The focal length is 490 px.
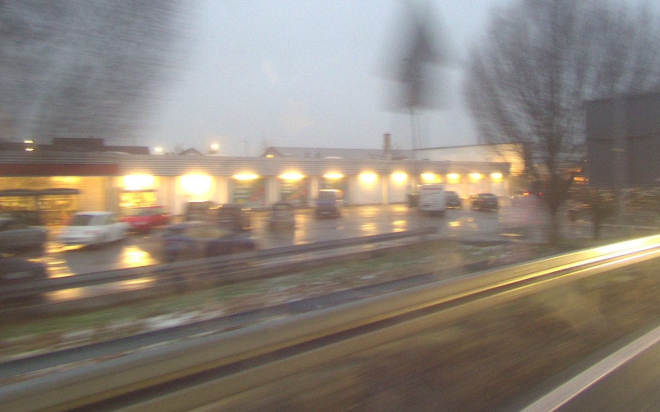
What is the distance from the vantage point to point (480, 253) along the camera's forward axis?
69.1 feet

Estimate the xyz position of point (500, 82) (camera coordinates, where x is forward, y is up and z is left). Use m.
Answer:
(11.71, 2.84, -4.06)

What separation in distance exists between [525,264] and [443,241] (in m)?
4.99

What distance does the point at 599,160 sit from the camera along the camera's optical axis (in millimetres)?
10186

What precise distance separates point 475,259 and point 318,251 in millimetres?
6051

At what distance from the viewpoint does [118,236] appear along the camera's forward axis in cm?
2305

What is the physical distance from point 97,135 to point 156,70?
1.12 metres

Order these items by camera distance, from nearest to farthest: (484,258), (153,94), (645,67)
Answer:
(153,94) → (645,67) → (484,258)

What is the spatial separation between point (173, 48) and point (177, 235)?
10.8 meters

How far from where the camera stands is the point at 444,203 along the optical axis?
120 feet

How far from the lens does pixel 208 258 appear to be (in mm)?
14531

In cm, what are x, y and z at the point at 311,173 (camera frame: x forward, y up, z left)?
(4812, 307, 180)

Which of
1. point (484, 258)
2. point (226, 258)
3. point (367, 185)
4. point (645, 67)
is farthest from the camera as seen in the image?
point (367, 185)

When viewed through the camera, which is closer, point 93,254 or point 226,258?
point 226,258

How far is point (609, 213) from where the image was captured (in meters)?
21.6

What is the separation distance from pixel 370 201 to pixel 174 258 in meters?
39.4

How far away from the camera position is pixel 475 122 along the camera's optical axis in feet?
43.4

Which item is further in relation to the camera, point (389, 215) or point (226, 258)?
point (389, 215)

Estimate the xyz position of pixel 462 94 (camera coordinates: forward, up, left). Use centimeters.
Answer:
(1320, 287, -356)

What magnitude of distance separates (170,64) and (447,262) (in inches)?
583

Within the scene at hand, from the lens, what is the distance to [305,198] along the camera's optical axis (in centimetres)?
4800

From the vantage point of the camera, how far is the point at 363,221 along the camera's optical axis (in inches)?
1255

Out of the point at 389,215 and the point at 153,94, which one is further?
the point at 389,215
